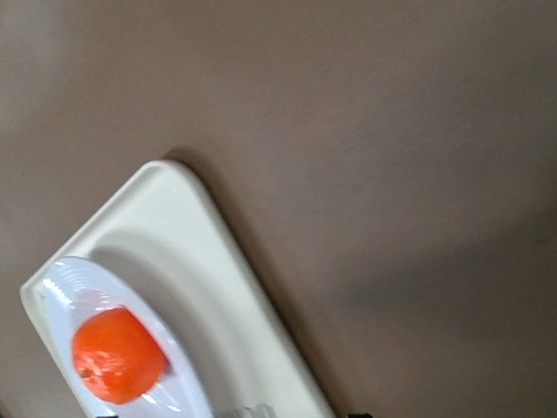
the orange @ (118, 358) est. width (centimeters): 6.4
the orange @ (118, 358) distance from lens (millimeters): 384
